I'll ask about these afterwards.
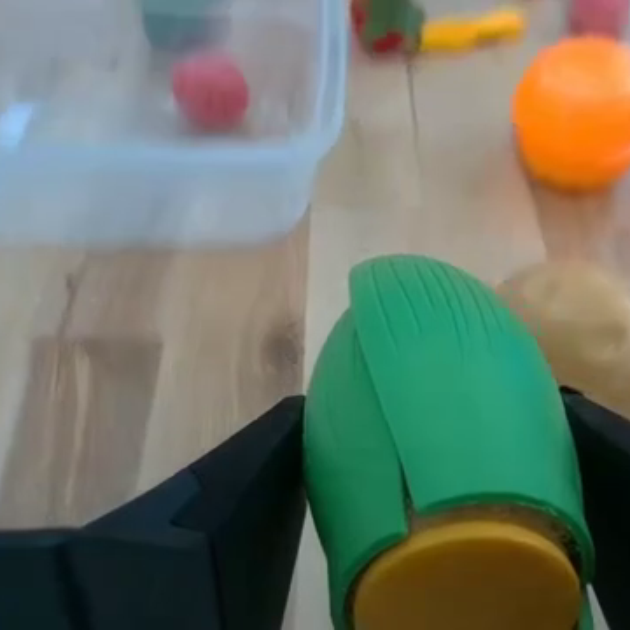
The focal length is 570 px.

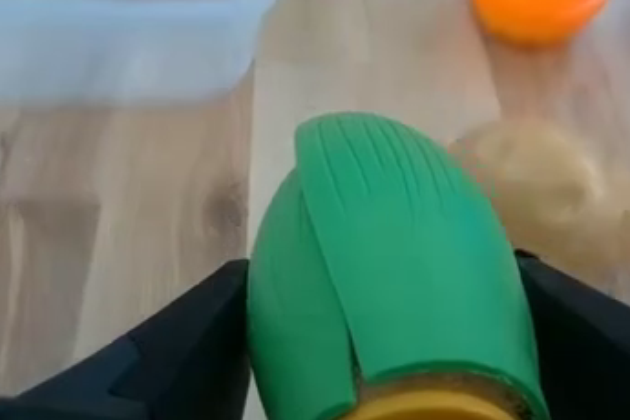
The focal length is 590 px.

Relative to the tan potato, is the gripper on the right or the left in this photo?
left
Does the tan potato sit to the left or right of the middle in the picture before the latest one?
right
